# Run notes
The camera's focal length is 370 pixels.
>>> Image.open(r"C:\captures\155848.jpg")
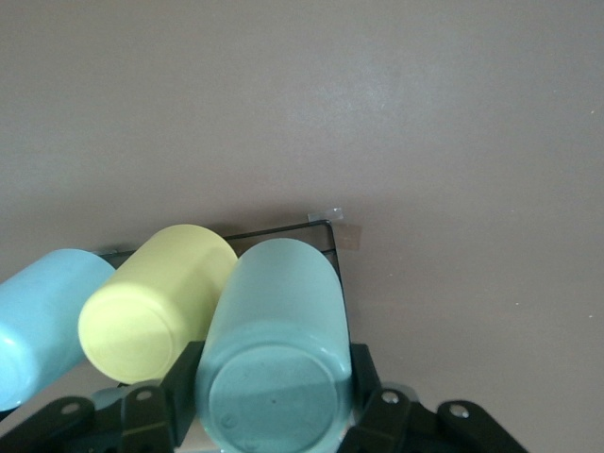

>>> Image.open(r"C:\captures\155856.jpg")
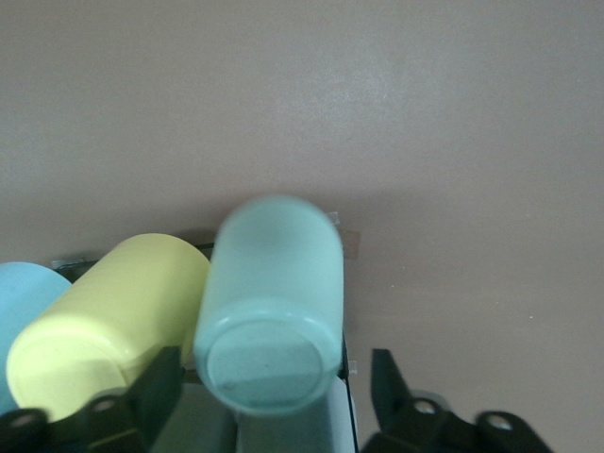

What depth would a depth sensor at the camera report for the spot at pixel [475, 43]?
Somewhere near 26.3 centimetres.
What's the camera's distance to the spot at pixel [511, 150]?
27.8 centimetres from the camera.
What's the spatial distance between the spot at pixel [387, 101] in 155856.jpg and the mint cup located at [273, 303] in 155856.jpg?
~19.8 centimetres
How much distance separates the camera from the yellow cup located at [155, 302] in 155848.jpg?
Estimated at 17.9 centimetres.
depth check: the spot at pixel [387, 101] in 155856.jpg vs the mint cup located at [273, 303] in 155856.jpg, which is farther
My answer is the spot at pixel [387, 101] in 155856.jpg.
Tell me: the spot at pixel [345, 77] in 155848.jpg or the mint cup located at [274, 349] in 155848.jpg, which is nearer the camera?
The mint cup located at [274, 349] in 155848.jpg, it seems.
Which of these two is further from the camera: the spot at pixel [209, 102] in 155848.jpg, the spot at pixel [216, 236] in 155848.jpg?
The spot at pixel [209, 102] in 155848.jpg is further.
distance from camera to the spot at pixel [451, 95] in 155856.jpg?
I'd estimate 27.1 centimetres.
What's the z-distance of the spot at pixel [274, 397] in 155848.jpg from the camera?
Close to 12.2 centimetres.
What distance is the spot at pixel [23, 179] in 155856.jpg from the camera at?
28.7 centimetres or so.
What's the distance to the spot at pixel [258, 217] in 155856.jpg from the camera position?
18.3 centimetres, roughly.
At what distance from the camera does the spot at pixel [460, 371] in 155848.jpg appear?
35.2 centimetres, roughly.
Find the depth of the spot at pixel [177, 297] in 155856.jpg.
That's 17.9 centimetres.
